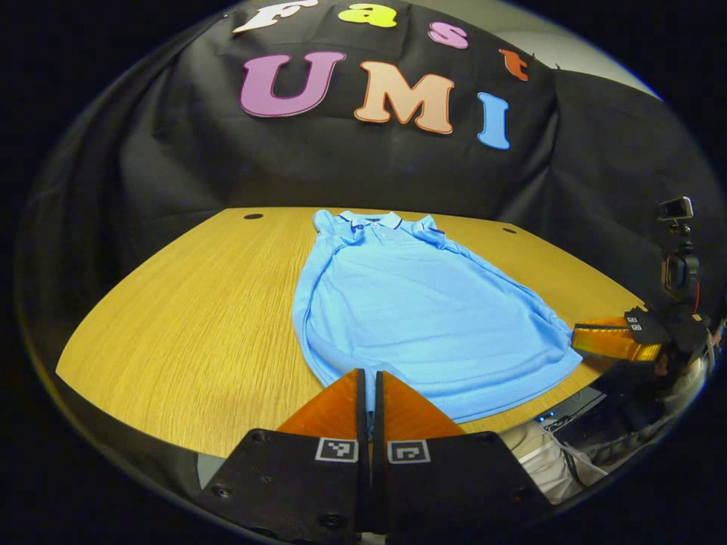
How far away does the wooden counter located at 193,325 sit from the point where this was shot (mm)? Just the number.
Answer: 190
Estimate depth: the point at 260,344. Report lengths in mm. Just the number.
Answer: 189
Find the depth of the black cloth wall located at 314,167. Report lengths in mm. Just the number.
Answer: 640
